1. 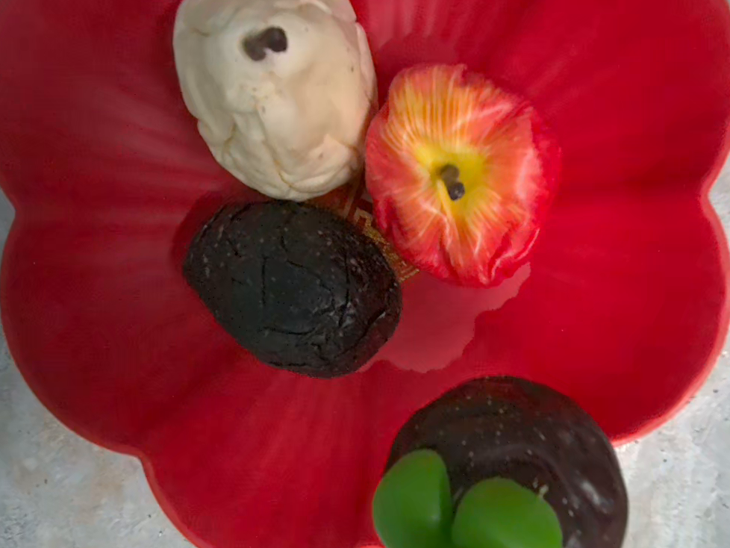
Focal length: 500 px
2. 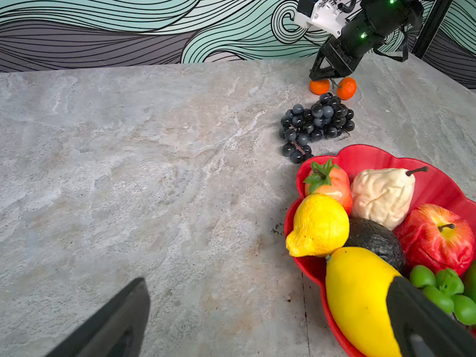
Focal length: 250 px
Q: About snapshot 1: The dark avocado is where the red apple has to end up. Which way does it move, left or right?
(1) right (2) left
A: (2)
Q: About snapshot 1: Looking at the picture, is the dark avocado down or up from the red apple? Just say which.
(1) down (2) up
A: (1)
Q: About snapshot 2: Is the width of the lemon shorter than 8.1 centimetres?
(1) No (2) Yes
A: (2)
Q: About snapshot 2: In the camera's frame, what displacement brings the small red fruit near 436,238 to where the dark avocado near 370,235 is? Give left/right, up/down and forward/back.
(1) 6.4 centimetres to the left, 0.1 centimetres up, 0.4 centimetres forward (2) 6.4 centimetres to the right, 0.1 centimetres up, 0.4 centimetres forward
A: (1)
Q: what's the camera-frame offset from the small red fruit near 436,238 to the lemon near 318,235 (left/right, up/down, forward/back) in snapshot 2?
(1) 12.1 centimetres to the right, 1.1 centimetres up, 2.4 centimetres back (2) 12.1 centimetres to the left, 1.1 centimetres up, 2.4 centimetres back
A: (2)
